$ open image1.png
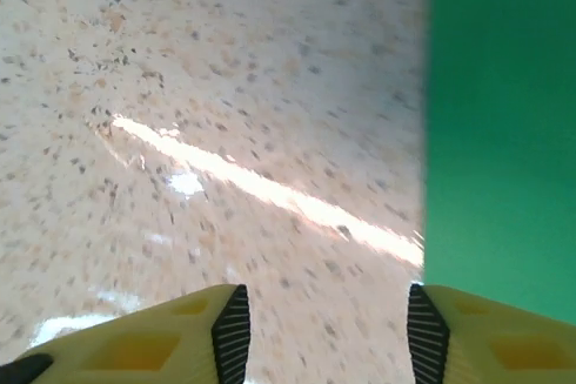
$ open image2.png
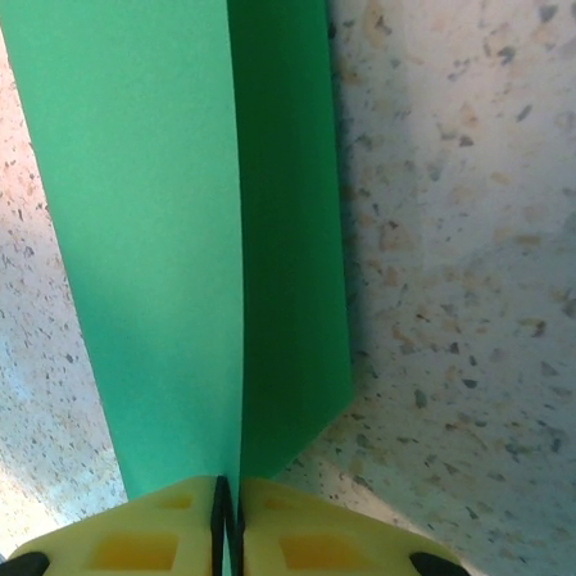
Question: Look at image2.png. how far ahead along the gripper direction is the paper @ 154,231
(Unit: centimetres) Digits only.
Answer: 2.9

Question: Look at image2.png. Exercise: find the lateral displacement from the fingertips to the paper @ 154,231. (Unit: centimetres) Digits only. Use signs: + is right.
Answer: -1.4

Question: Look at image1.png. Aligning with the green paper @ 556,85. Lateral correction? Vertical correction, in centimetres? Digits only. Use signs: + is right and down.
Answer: 6.5, -2.8

